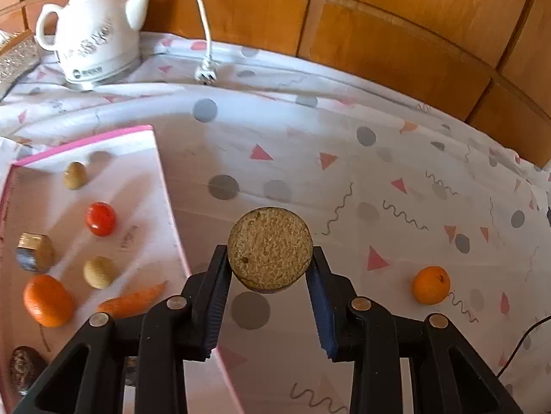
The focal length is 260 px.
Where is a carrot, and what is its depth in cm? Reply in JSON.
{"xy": [132, 303], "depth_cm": 15.7}
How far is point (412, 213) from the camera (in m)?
0.29
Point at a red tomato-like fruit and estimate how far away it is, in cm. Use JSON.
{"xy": [99, 218], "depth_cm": 18.7}
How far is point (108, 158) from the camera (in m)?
0.25
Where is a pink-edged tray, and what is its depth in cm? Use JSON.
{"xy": [120, 160], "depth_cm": 25.4}
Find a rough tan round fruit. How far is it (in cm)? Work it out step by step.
Location: (270, 241)
Edge pixels: (256, 208), (283, 288)
Size in pixels = sqrt((283 - 256)^2 + (288 - 208)^2) = 84 px
Physical size: about 3.3 cm
Distance from the camera = focal length * physical size / size in pixels = 260 * 3.3 / 84 = 10.2 cm
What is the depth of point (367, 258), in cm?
23.7
